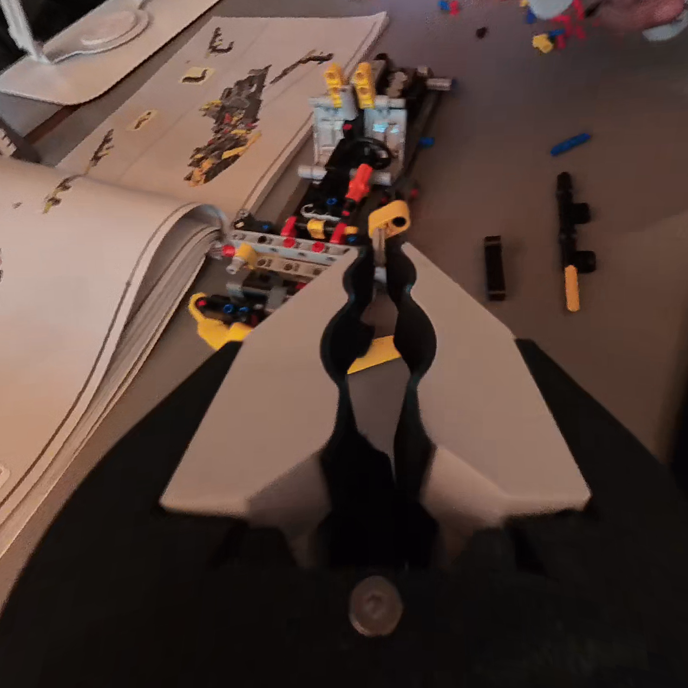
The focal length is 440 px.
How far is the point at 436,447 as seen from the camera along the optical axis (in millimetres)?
73

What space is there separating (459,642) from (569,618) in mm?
13

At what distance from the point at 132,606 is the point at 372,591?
0.096 feet

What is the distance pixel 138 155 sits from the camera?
0.329m

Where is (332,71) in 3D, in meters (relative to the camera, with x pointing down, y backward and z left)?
(-0.144, -0.216, 0.005)

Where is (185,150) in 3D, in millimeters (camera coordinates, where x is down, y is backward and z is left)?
(-143, -317, 113)

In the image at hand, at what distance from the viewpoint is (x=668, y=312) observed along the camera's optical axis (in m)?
0.178

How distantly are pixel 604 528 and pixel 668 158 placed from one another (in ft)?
0.802

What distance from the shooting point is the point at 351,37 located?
0.347 meters

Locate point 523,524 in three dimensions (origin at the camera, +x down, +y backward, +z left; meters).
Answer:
(0.025, -0.063, -0.026)

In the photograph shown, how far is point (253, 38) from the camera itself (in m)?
0.387

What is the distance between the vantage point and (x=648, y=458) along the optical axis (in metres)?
0.069

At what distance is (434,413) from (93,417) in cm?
20.3

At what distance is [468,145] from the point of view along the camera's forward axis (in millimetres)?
257

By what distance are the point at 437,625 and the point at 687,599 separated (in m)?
0.032

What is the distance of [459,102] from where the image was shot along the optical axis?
0.278m

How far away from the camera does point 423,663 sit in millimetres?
48
